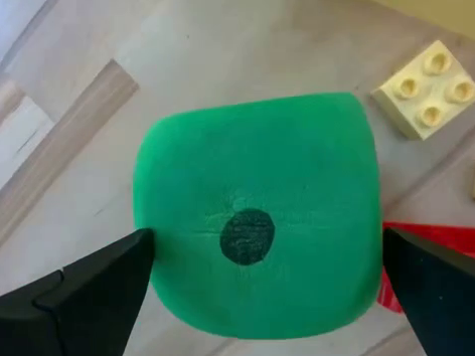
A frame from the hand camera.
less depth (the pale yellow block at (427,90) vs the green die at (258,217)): the green die
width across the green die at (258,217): 7.1 centimetres
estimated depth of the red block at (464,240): 15.3 centimetres
